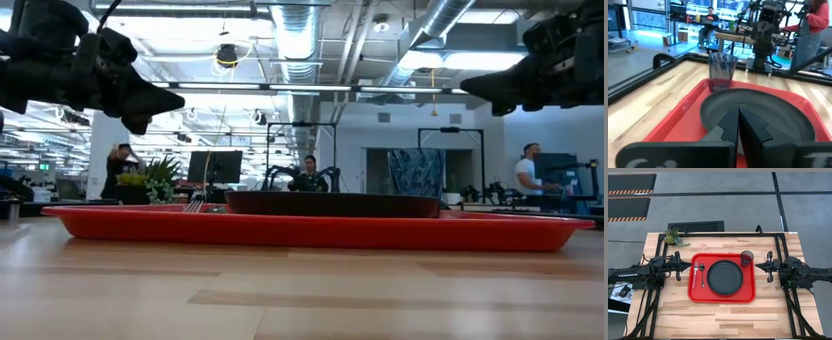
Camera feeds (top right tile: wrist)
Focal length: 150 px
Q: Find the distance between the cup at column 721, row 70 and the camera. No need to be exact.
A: 44 centimetres.
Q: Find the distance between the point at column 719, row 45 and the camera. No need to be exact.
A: 206 centimetres.
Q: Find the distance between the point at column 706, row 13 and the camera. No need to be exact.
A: 399 centimetres.
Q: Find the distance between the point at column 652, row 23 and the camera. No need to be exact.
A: 469 centimetres.
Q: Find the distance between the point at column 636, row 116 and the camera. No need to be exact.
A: 36 centimetres.
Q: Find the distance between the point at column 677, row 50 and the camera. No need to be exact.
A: 399 centimetres.
